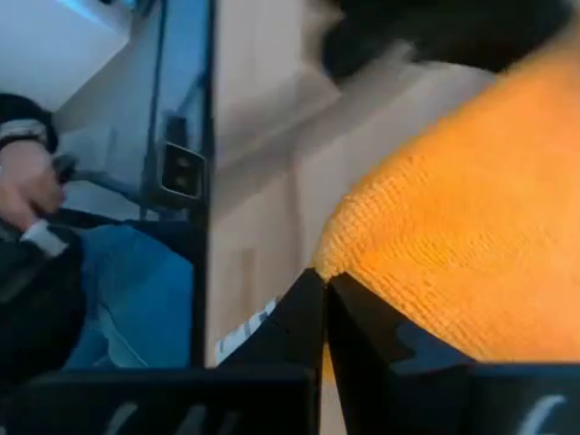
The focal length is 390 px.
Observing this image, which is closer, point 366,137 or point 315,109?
point 366,137

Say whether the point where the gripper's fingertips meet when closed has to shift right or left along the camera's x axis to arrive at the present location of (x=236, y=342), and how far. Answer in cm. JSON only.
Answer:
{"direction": "left", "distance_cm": 4.9}

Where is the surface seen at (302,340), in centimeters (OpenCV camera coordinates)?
(0.2, 2.1, 6.6)

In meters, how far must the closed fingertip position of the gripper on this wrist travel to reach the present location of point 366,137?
0.161

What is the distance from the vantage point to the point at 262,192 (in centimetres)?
29.7

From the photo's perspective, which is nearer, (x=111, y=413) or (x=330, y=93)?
(x=111, y=413)

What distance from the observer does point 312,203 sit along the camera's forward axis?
0.866 feet

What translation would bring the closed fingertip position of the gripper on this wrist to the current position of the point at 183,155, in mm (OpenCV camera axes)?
(-101, -72, 223)

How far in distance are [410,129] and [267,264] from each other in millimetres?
129

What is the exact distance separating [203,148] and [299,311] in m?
0.295

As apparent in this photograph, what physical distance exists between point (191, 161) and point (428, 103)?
197 mm

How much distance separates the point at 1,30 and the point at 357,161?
4.718 feet

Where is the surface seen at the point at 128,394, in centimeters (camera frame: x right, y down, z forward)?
(-1.4, 1.6, 3.5)

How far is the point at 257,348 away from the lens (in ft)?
0.207

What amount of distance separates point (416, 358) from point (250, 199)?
251mm

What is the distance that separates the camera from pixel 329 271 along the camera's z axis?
0.104 metres

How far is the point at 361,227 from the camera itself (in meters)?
0.111

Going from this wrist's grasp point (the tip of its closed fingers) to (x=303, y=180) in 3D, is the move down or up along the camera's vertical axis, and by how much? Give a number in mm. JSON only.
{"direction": "up", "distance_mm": 45}

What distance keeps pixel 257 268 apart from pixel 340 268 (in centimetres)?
17.9

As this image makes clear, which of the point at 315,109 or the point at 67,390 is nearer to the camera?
the point at 67,390

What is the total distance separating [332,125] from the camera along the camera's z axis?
27.0cm

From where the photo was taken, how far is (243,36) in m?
0.367

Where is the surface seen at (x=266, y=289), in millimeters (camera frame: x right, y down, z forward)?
(-16, 50, 270)

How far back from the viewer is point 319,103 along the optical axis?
28.3cm

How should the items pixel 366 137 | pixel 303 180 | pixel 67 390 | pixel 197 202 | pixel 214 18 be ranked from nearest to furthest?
1. pixel 67 390
2. pixel 366 137
3. pixel 303 180
4. pixel 197 202
5. pixel 214 18

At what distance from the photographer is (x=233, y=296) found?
0.946 feet

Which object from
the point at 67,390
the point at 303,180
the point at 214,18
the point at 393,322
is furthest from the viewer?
the point at 214,18
